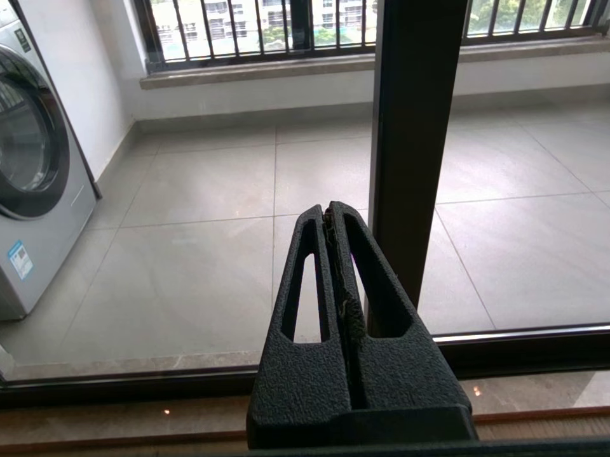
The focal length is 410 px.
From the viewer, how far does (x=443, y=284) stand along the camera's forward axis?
1.176m

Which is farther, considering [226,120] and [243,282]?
[226,120]

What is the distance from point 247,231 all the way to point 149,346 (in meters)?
0.481

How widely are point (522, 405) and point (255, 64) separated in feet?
5.623

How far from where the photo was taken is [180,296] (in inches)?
46.21

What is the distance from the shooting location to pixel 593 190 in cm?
146.9

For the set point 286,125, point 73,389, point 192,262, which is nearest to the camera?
point 73,389

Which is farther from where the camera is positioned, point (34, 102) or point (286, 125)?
point (286, 125)

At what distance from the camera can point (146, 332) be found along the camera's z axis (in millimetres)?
1094

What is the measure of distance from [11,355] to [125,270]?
0.366 meters

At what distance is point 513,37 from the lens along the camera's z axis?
197.1 cm

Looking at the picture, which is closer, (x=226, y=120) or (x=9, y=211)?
(x=9, y=211)

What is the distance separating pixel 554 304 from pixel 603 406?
1.123ft

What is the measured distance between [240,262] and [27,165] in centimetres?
65.1

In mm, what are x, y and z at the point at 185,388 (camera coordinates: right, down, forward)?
(-270, 359, 902)

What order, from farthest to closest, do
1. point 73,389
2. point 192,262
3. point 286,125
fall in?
point 286,125, point 192,262, point 73,389

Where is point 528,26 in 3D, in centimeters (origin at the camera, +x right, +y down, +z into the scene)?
(107.0, -96.7, 196.6)

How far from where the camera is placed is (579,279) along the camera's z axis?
1166 mm

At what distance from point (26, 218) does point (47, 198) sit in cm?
10.8

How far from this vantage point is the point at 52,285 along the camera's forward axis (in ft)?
3.977

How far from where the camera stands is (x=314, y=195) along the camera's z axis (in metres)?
1.502

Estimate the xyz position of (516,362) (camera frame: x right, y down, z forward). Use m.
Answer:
(0.453, 0.287, 0.878)

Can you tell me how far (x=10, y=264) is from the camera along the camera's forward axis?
3.398 ft
